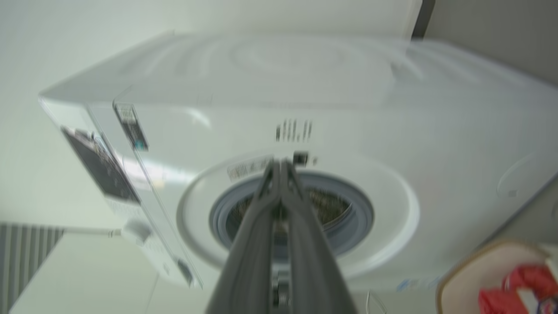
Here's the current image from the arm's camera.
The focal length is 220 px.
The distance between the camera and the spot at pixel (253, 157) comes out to 335 millimetres.
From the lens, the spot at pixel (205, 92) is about 289 millimetres away.
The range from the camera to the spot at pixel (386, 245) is 503 millimetres.
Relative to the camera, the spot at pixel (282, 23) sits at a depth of 743 millimetres.
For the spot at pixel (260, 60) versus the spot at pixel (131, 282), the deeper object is the spot at pixel (131, 282).
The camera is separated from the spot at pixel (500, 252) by 356 millimetres.
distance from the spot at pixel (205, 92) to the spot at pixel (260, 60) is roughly 170 millimetres
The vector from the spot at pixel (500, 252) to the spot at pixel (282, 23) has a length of 825 millimetres.
